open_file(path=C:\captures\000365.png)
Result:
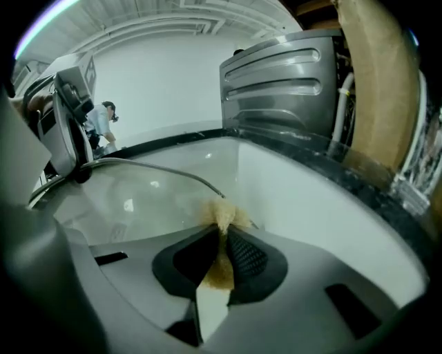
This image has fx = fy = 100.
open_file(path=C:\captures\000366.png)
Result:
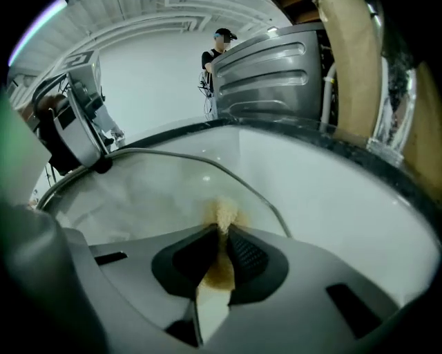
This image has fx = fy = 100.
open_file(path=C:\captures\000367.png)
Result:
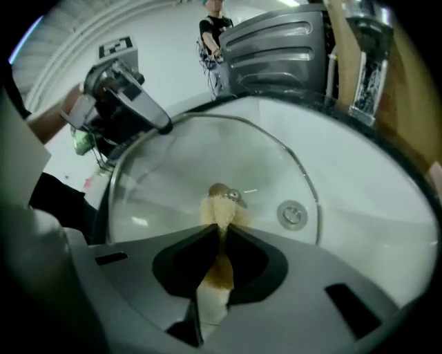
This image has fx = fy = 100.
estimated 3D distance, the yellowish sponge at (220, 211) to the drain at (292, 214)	150 mm
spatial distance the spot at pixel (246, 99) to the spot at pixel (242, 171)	172 mm
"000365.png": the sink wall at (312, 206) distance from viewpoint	74 mm
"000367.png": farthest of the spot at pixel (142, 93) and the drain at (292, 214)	the drain at (292, 214)
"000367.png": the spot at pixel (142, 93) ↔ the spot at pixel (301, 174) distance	301 mm
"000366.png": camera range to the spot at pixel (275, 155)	136 mm
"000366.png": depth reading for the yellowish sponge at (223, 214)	112 mm
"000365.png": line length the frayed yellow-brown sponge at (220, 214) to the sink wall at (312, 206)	92 mm
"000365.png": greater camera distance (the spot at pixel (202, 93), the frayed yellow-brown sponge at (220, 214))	the spot at pixel (202, 93)
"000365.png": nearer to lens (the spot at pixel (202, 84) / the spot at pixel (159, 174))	the spot at pixel (159, 174)
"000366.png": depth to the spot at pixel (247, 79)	317 mm
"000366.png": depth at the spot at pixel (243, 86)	349 mm
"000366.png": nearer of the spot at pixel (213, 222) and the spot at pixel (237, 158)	the spot at pixel (213, 222)
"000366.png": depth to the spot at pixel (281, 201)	138 mm
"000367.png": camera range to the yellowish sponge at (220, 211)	114 mm
